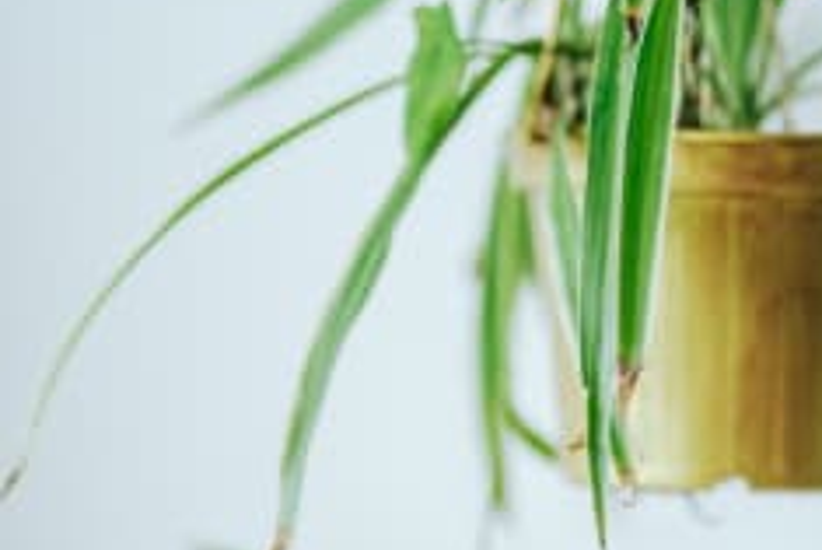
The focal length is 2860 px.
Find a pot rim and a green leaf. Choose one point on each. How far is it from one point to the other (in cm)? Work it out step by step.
Pot rim: at (792, 162), depth ~ 98.0 cm
Green leaf: at (599, 253), depth ~ 89.3 cm
Offset in the image plane ~ 7.4 cm
Depth offset = 98.0 - 89.3 = 8.7 cm
Distance = sqrt(offset in the image plane**2 + depth offset**2) = sqrt(7.4**2 + 8.7**2) = 11.4 cm
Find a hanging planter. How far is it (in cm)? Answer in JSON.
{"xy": [771, 310], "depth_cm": 99.9}
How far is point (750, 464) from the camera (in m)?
1.01
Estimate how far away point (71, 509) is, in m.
1.21
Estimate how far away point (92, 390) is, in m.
1.21
